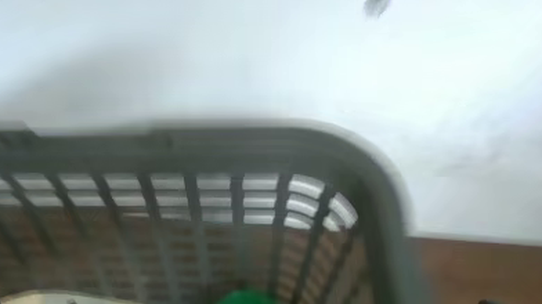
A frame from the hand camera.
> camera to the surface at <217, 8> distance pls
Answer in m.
0.381
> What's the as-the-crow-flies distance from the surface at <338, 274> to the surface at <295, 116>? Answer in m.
0.171
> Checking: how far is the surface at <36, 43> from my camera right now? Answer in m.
0.414
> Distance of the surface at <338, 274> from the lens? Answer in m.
0.361
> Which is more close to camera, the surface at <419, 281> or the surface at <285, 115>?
surface at <419, 281>
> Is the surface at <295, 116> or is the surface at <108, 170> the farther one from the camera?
surface at <295, 116>
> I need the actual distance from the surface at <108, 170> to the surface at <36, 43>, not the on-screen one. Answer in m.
0.169
